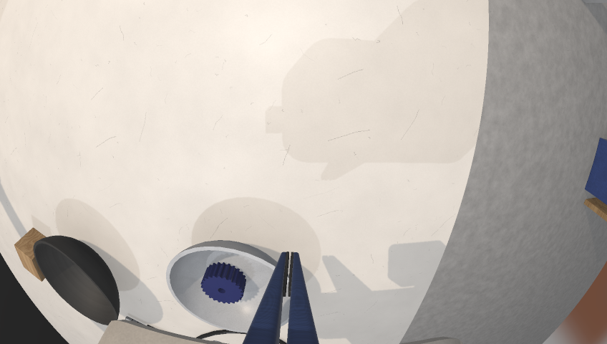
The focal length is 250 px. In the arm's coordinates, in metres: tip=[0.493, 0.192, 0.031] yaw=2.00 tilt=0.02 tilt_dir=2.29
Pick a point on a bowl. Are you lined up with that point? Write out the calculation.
Bowl: at (209, 309)
Spot straight below the gripper: (292, 210)
Offset right in the picture ≈ -0.070 m
Offset up in the picture ≈ -0.089 m
Picture right, in the arm's axes = (cos(yaw), sin(yaw)) = (cos(2.00), sin(2.00)) = (-0.416, 0.909)
Picture up, in the arm's axes = (-sin(yaw), cos(yaw)) = (-0.909, -0.416)
Move = offset right * picture right + offset up * picture up = -0.070 * (-0.416, 0.909) + (-0.089) * (-0.909, -0.416) = (0.110, -0.027) m
Target = tip + move = (0.493, 0.192) + (0.110, -0.027) = (0.603, 0.165) m
Length of the move = sqrt(0.110^2 + (-0.027)^2) = 0.113 m
Lined up (within 0.02 m)? 0.113 >= 0.02, so no
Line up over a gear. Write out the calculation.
Gear: at (223, 283)
Spot straight below the gripper: (292, 210)
Offset right in the picture ≈ -0.050 m
Offset up in the picture ≈ -0.052 m
Picture right, in the arm's axes = (cos(yaw), sin(yaw)) = (cos(2.00), sin(2.00)) = (-0.416, 0.909)
Picture up, in the arm's axes = (-sin(yaw), cos(yaw)) = (-0.909, -0.416)
Move = offset right * picture right + offset up * picture up = -0.050 * (-0.416, 0.909) + (-0.052) * (-0.909, -0.416) = (0.068, -0.024) m
Target = tip + move = (0.493, 0.192) + (0.068, -0.024) = (0.561, 0.168) m
Length of the move = sqrt(0.068^2 + (-0.024)^2) = 0.072 m
Lined up already (within 0.02 m)? 0.072 >= 0.02, so no
